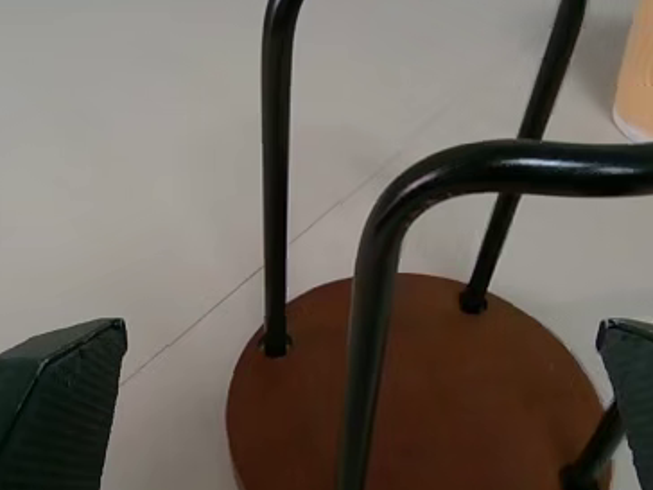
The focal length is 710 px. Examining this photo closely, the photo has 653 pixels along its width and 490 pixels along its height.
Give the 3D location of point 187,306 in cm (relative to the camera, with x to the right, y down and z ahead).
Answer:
(-4.6, 2.0, 23.2)

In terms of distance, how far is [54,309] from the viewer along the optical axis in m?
0.229

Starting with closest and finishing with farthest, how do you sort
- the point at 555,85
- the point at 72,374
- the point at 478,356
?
the point at 72,374
the point at 555,85
the point at 478,356

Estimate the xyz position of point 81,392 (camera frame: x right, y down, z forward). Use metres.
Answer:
(-0.030, 0.018, 0.084)

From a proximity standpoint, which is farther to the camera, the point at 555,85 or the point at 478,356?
the point at 478,356

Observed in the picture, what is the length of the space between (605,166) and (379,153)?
0.696 ft

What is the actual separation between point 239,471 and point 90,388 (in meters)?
0.101

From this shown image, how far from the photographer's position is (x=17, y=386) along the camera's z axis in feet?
0.233

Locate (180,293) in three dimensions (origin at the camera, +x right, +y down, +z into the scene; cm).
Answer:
(-4.9, 1.6, 23.6)

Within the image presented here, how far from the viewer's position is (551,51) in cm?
15.9

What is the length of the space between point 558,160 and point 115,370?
0.065 m

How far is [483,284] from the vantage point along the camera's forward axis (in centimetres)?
21.4

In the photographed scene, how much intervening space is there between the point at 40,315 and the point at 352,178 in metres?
0.128

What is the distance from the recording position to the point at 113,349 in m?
0.097

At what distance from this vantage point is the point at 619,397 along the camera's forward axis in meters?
0.100

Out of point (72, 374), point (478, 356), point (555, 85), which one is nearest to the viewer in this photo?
point (72, 374)

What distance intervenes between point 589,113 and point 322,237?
147 mm

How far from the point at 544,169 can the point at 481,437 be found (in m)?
0.120

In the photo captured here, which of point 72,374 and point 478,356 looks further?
point 478,356

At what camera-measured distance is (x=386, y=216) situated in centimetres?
9.8

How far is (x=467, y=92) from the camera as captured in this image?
1.089 ft

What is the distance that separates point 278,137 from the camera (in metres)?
0.155
